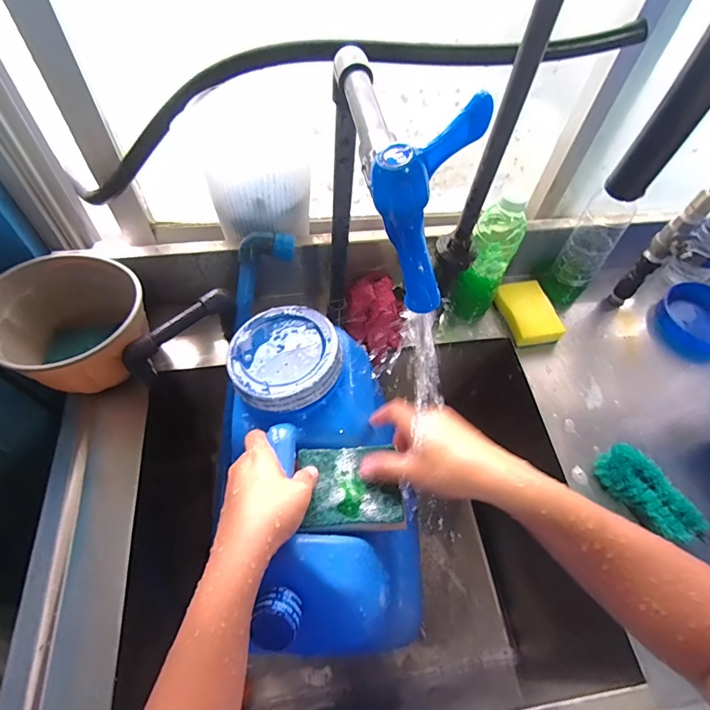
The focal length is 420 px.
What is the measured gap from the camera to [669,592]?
1.024 ft

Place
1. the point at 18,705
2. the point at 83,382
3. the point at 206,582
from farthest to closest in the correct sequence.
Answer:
1. the point at 83,382
2. the point at 18,705
3. the point at 206,582

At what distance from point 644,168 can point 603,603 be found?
0.325 metres

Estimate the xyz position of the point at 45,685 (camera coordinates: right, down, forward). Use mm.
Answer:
(-293, 314, 403)

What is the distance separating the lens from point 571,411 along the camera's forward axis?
57.5 centimetres

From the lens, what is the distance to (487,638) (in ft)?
2.397

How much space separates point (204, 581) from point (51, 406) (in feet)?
1.225

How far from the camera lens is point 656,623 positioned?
31.4cm

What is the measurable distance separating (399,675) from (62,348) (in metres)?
0.702

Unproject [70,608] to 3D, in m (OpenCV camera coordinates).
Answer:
(-0.295, 0.263, 0.441)

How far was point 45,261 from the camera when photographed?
0.533 m

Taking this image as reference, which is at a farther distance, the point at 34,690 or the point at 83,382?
the point at 83,382

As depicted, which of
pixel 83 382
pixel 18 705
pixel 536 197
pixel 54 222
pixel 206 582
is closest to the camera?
pixel 206 582

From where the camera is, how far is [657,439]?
557 mm

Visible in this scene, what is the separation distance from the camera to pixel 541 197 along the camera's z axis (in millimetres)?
694

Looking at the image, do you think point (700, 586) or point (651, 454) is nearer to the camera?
point (700, 586)

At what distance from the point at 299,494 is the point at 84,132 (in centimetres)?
53.1

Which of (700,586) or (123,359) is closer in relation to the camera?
(700,586)

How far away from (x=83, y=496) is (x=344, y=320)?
38.7 centimetres

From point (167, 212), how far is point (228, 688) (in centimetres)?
63.8

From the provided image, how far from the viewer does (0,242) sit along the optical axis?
532mm

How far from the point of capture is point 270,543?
0.310 meters

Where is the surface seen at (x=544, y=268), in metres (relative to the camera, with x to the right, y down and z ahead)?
(0.303, -0.139, 0.680)
